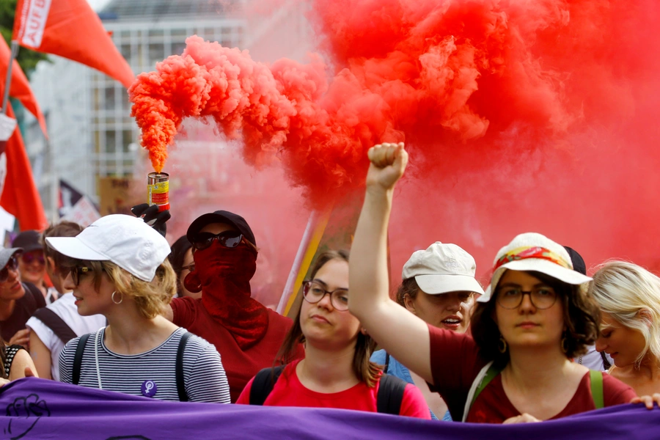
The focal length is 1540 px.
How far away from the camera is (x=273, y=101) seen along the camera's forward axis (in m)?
11.1

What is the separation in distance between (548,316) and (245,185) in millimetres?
19574

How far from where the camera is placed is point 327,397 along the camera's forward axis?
5.42m

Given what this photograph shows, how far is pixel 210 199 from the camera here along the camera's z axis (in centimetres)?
4128

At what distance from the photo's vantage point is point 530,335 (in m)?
4.73

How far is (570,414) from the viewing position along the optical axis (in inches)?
185

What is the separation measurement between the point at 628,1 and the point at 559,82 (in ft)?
2.80

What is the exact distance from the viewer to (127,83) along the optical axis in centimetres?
1809

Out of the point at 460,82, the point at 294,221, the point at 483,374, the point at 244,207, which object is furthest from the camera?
the point at 244,207

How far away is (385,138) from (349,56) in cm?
88

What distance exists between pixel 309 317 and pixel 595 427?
132 cm

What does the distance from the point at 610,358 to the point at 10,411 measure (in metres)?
3.71

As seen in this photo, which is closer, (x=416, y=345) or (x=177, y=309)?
(x=416, y=345)

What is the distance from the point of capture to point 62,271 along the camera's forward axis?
6898 millimetres

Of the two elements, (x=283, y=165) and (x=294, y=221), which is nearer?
(x=283, y=165)

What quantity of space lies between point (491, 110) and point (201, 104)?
8.37 feet

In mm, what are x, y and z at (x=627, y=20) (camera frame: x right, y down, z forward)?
(2224, -1489, 11539)

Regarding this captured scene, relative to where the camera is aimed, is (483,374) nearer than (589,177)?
Yes

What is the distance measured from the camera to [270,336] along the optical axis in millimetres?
7500

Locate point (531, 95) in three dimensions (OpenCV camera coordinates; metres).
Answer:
(1.52, -0.94, 11.61)

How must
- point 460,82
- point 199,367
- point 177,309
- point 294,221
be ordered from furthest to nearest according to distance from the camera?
point 294,221 → point 460,82 → point 177,309 → point 199,367

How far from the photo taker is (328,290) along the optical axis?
553 cm

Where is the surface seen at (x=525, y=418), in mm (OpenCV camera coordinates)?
(586, 595, 4625)
